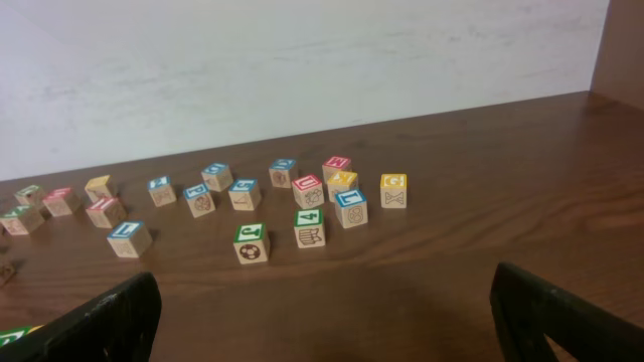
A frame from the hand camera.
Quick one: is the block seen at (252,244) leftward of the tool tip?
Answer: Yes.
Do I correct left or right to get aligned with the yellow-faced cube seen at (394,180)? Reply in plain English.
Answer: For alignment with the yellow-faced cube seen at (394,180), the direction of travel is right.
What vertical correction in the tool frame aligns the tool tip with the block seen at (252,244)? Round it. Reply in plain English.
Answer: In the end effector's frame, the vertical correction needed to align with the block seen at (252,244) is 13 centimetres down.
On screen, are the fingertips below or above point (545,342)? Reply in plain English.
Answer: The fingertips appear above point (545,342) in the image.
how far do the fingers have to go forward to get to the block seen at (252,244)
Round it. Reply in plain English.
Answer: The axial distance from the jaws to the block seen at (252,244) is 20 centimetres.
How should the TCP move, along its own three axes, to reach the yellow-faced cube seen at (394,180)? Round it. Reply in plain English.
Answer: The hand-frame displacement from the fingertips to the yellow-faced cube seen at (394,180) is 9 centimetres to the right, 9 centimetres down and 28 centimetres forward.
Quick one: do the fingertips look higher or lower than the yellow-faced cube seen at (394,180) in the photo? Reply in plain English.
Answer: In the photo, the fingertips appear lower than the yellow-faced cube seen at (394,180).
